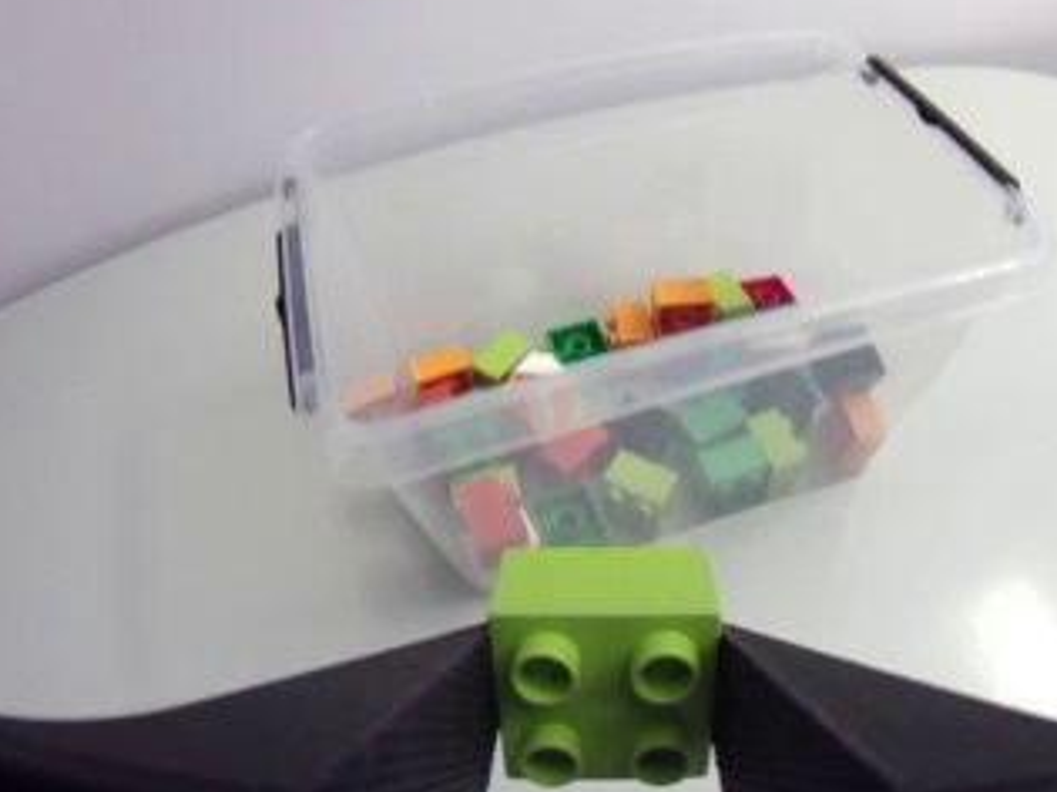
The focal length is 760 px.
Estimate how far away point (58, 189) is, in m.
0.47
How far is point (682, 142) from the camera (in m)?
0.36
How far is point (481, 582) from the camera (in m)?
0.35
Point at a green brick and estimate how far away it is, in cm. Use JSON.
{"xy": [605, 669], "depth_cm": 9.9}
